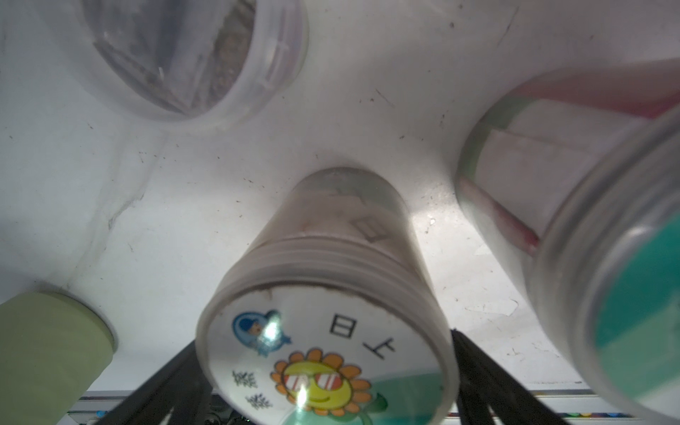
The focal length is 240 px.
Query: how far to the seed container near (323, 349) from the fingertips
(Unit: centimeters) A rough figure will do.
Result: I estimate 3 centimeters.
